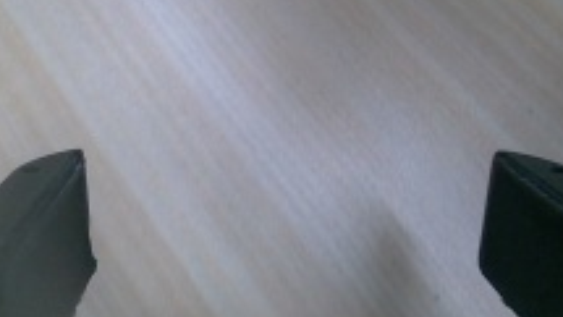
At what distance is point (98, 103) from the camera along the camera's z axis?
5.79 inches

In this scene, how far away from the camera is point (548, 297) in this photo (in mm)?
85

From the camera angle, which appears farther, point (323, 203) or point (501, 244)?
point (323, 203)

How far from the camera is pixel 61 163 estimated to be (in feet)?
0.299

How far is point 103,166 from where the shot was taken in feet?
0.470

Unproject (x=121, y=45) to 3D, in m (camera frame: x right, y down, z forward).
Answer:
(-0.043, -0.031, 0.151)

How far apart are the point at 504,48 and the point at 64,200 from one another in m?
0.118

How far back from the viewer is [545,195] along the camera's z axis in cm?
8.5

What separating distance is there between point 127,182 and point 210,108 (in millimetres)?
29

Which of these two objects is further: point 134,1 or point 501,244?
point 134,1

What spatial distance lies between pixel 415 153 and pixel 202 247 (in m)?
0.058

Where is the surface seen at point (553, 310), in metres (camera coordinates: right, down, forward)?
(0.038, 0.022, 0.084)

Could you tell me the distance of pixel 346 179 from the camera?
0.144 meters

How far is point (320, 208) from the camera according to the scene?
142 mm

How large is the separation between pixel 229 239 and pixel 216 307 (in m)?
0.017

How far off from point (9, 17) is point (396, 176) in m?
0.114

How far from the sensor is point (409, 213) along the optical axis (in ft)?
0.467

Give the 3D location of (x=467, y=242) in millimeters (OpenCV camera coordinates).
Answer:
(44, 20, 141)

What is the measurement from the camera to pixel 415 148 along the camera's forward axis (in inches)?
5.73

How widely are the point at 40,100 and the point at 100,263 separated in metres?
0.047

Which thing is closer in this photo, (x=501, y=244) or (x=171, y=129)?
(x=501, y=244)
